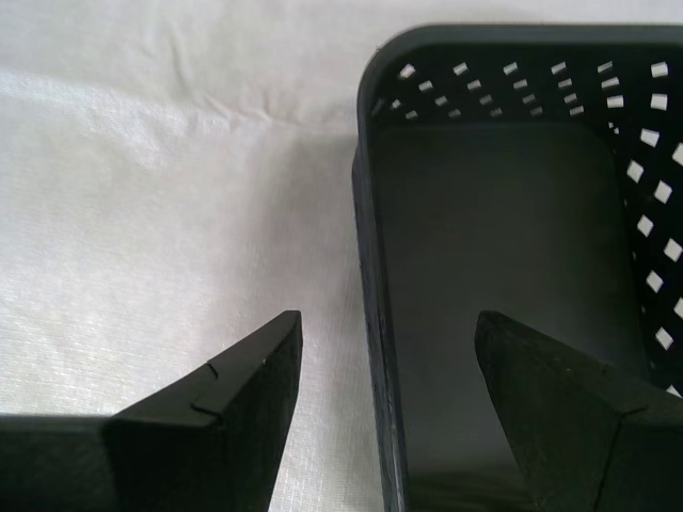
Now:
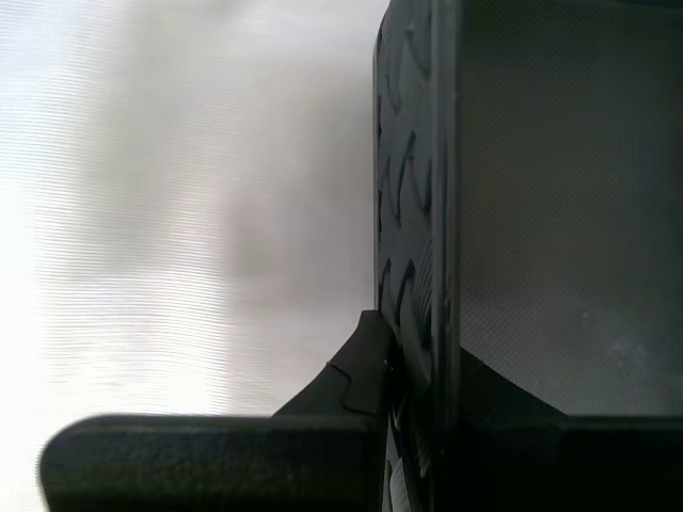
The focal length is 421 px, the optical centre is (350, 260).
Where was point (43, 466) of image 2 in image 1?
on the gripper
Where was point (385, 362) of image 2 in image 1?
on the gripper
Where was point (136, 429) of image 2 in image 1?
on the gripper
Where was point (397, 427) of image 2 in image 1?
on the gripper
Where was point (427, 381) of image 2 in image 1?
on the gripper
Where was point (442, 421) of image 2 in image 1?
on the gripper
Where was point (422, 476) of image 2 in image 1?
on the gripper
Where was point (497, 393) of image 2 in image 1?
on the gripper
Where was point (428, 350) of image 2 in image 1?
on the gripper
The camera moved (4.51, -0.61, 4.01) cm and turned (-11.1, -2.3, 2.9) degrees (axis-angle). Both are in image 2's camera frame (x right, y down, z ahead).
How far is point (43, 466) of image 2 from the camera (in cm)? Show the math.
Match in image 1: it moves with the camera, so can't triangulate
Depth ~ 3.5 cm
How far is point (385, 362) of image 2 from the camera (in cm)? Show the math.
Match in image 1: it moves with the camera, so can't triangulate
Depth ~ 7.4 cm
